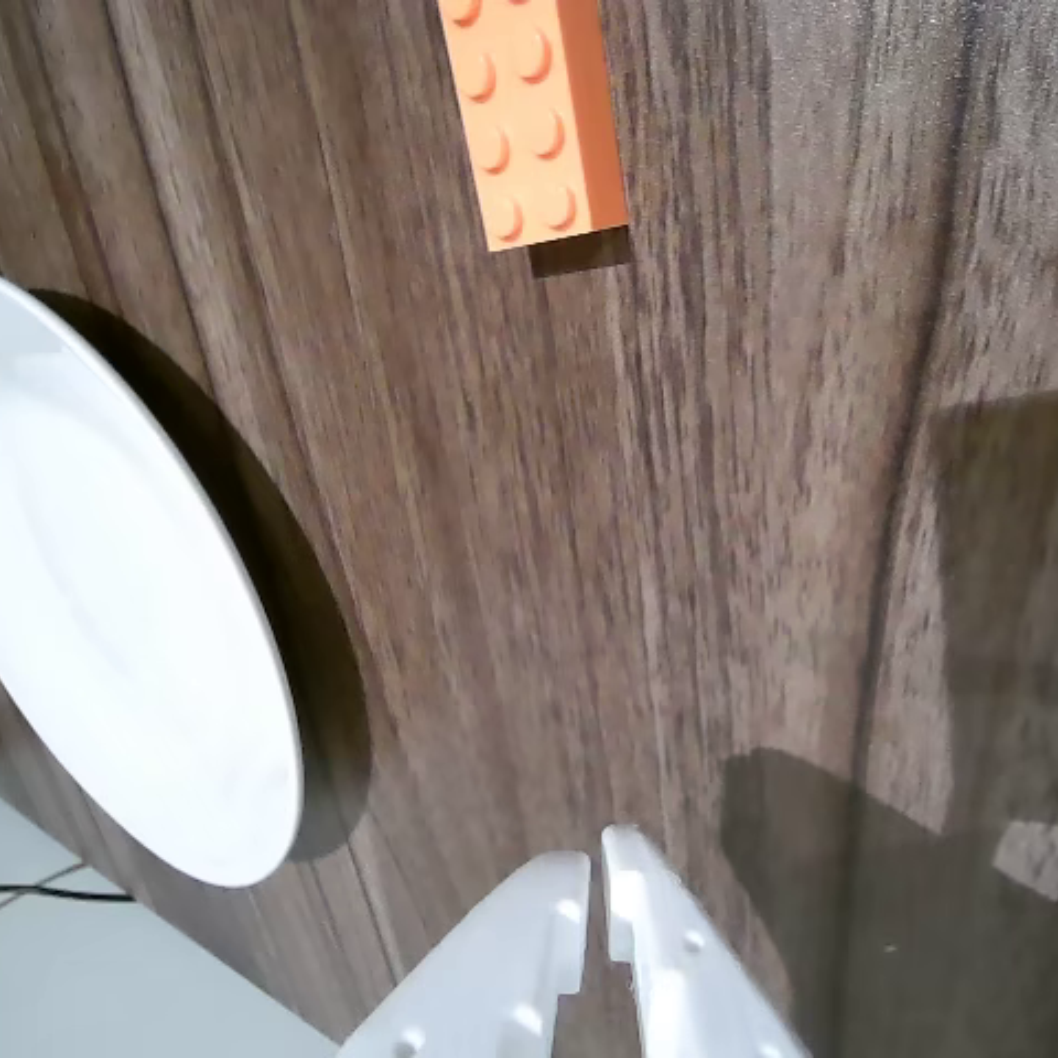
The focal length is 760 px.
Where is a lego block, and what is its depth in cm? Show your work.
Pixel: (536, 113)
Opposite edges: (463, 127), (612, 106)
Size in pixels = √((612 - 463)² + (127 - 106)²) = 150 px
True size ≈ 2.0 cm
Depth = focal length × true size / size in pixels = 760 × 2.0 / 150 = 10.1 cm
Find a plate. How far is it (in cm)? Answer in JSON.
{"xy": [80, 565], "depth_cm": 25.6}
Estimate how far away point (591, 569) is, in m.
0.14
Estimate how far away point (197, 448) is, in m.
0.20
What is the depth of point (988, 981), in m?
0.12
